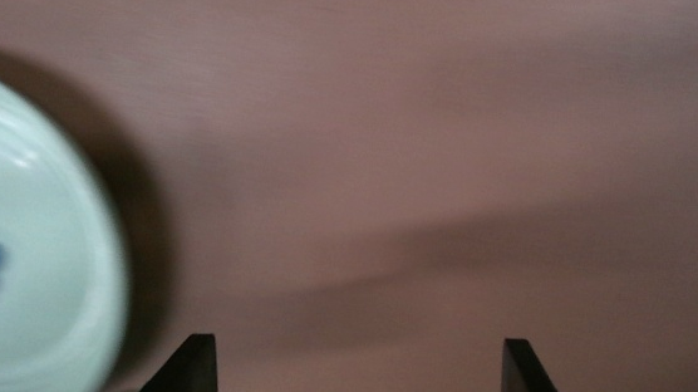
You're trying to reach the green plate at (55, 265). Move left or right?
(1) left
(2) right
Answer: (1)
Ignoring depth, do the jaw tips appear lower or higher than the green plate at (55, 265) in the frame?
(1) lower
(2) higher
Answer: (1)
